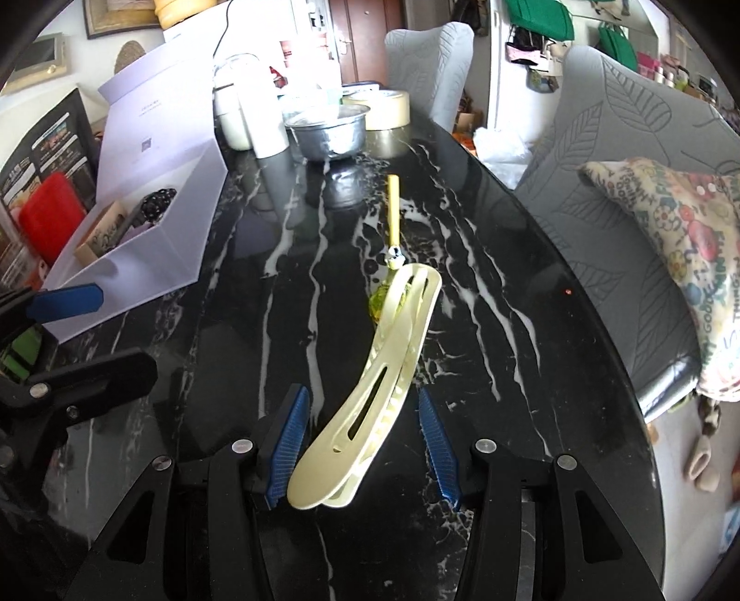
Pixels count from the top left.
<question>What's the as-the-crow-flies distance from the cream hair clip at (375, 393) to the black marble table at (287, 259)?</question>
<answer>4.9 inches.</answer>
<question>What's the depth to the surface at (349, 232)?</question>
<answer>8.1 inches.</answer>
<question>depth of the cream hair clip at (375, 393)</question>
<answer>4.5 inches.</answer>
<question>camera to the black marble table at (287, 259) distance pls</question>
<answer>7.7 inches.</answer>
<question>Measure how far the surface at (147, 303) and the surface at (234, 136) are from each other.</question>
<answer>11.8 inches.</answer>
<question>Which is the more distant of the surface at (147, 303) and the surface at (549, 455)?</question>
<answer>The surface at (147, 303).</answer>
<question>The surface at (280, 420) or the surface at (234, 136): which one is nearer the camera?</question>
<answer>The surface at (280, 420).</answer>
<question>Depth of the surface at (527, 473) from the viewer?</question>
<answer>2.5 inches.</answer>
